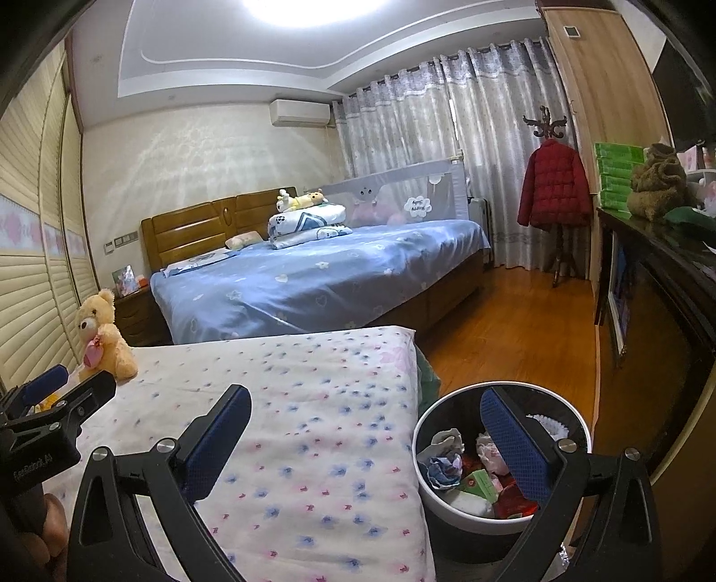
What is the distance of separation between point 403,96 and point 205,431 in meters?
3.165

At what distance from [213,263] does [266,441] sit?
6.644ft

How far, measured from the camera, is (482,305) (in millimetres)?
1628

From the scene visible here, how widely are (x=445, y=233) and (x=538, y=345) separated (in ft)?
2.493

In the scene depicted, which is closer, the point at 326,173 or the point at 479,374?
the point at 479,374

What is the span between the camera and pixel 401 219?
213.3cm

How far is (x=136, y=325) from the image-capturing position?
65.94 inches

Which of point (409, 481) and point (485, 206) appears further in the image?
point (485, 206)

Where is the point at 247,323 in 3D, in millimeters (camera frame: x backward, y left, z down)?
(-646, 288, 37)

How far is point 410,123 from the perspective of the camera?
2374mm

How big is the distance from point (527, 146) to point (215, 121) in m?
2.959

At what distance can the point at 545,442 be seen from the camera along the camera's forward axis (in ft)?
0.222

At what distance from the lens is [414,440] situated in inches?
10.06

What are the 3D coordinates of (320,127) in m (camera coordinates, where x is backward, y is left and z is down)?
(-2.954, 0.549, -2.307)

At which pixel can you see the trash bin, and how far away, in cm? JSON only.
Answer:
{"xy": [577, 419], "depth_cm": 22.3}

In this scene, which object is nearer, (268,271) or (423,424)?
(423,424)

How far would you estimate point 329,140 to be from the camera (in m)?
3.078

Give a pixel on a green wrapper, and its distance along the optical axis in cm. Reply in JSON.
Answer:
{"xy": [481, 484], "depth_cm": 24.4}

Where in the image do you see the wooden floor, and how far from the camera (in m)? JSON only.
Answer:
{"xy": [515, 340], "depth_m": 1.206}

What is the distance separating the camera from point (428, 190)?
189.2 cm
